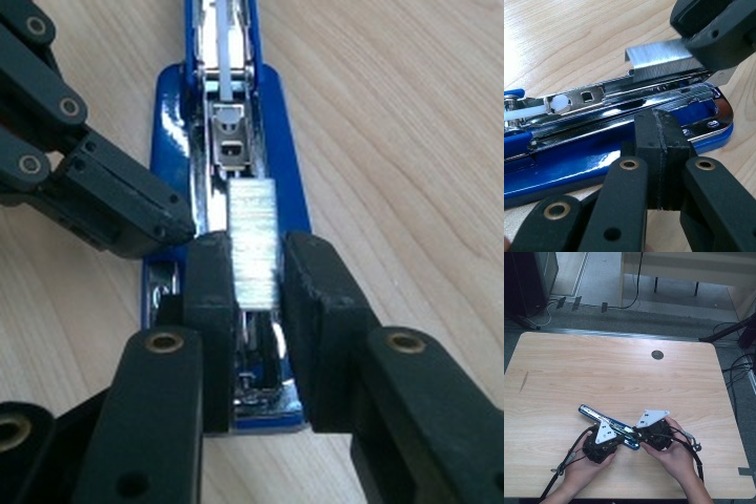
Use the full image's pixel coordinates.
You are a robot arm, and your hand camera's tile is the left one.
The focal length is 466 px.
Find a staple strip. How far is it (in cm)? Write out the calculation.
Pixel: (253, 242)
Edge pixels: (253, 178), (253, 310)
Apparent size = 310 - 178 = 132 px
Physical size ≈ 2.9 cm
Depth = focal length * physical size / apparent size = 466 * 2.9 / 132 = 10.2 cm
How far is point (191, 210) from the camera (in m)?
0.13
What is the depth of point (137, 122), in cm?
18.1
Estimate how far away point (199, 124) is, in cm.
15.3
